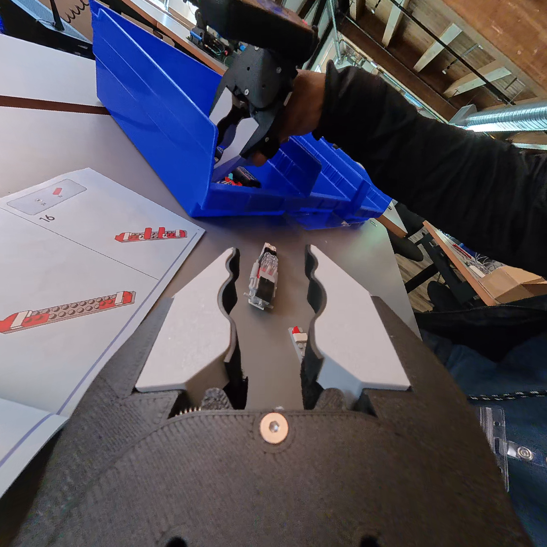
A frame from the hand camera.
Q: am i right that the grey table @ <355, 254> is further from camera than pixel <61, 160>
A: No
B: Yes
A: B
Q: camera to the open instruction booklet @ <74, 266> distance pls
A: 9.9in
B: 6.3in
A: B
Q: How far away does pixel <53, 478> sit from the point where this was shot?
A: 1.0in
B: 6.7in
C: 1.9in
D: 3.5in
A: C
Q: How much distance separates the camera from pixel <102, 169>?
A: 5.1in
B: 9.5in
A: B
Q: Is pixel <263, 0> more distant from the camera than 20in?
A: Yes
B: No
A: B
